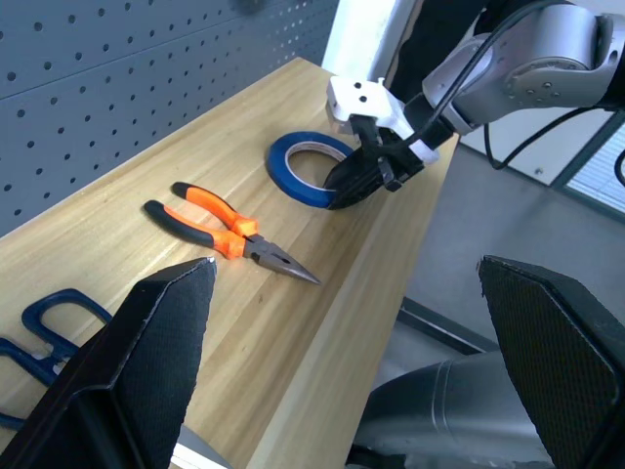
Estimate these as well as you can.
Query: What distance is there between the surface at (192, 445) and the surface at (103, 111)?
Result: Roughly 250 millimetres
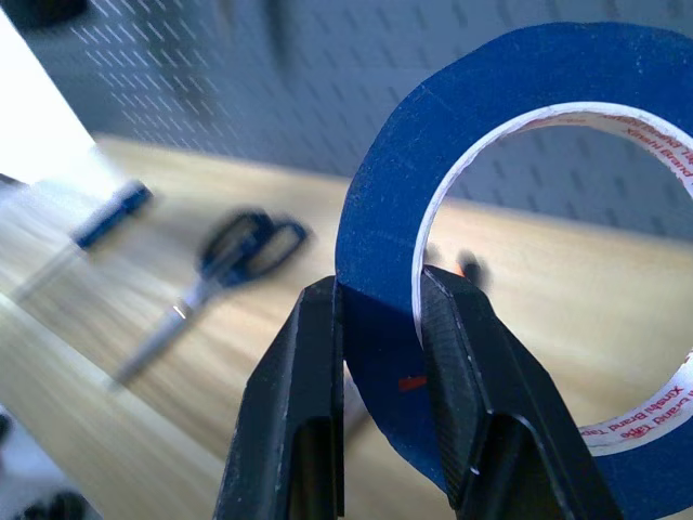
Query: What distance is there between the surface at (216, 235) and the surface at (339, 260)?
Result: Roughly 283 millimetres
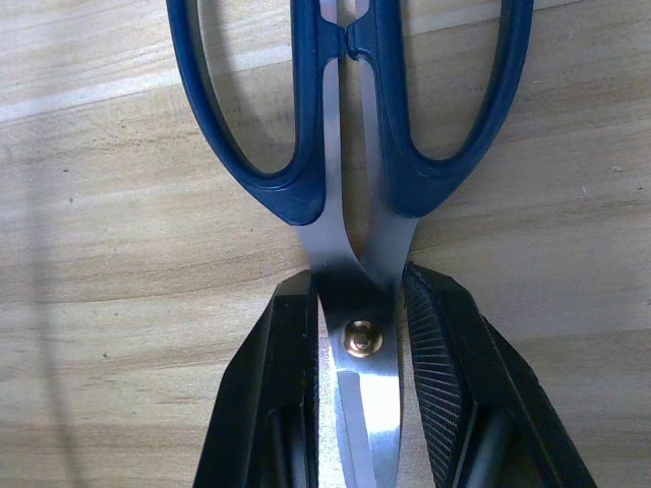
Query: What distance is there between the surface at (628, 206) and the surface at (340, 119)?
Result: Roughly 75 millimetres
